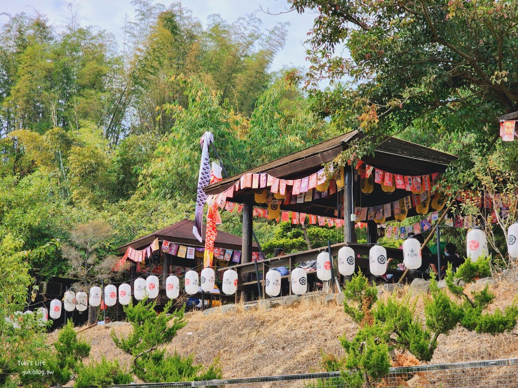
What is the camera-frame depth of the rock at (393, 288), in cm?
889.1
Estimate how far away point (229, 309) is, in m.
11.12
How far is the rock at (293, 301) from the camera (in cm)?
1021.9
